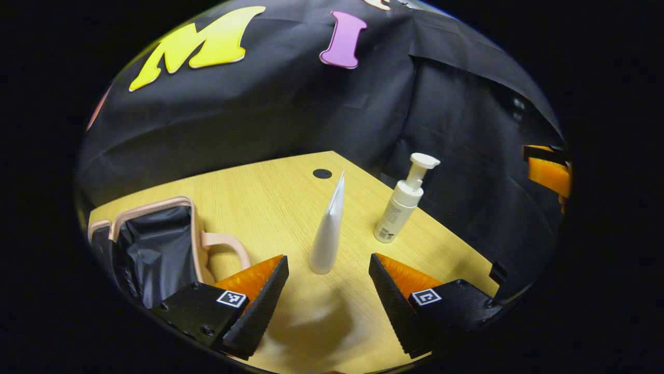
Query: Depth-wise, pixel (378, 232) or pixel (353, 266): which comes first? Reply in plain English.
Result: Pixel (353, 266) is nearer the lens.
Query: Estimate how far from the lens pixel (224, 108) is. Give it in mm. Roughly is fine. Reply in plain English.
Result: Roughly 296 mm.
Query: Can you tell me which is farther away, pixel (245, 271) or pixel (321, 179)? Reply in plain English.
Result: It's pixel (321, 179).
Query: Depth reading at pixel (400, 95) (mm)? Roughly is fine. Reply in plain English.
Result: I'd say 595 mm.
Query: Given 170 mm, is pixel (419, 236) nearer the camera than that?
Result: no
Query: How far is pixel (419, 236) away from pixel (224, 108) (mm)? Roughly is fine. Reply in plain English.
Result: Approximately 564 mm.
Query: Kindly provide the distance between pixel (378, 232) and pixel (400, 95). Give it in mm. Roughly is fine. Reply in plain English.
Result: Roughly 700 mm in a straight line.
